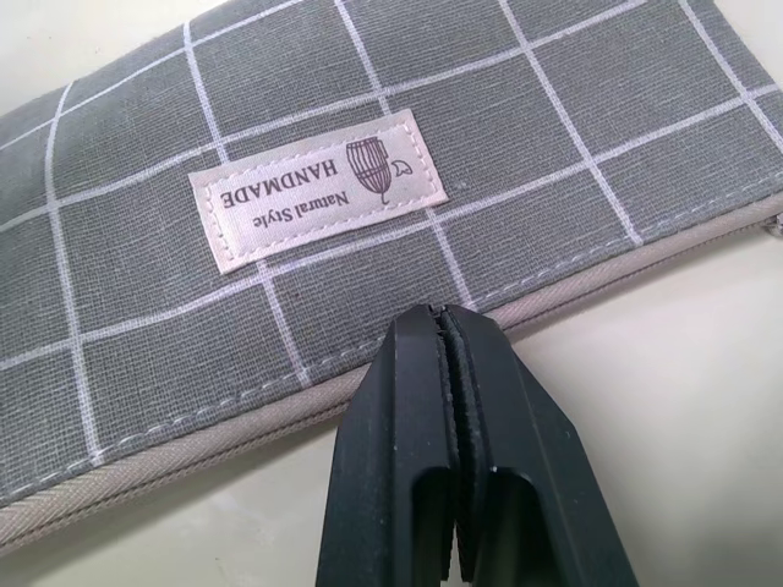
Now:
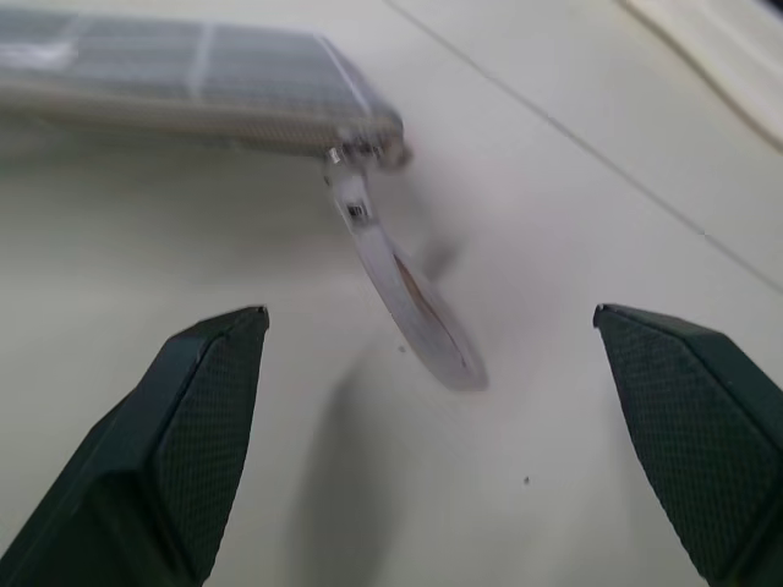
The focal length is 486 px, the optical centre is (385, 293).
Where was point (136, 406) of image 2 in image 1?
on the gripper
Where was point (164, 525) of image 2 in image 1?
on the gripper
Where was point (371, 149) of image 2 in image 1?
moved
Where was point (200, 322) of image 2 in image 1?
on the gripper
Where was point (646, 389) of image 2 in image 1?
on the gripper
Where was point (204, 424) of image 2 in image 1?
on the gripper
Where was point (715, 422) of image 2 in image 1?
on the gripper
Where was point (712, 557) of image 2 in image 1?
on the gripper
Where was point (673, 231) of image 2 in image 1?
out of view
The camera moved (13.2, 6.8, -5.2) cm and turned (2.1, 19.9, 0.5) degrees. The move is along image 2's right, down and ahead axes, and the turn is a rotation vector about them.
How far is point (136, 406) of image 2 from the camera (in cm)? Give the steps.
Match in image 1: it moves with the camera, so can't triangulate
Depth ≈ 6.3 cm
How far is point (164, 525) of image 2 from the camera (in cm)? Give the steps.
Match in image 1: it moves with the camera, so can't triangulate
Depth ≈ 5.9 cm
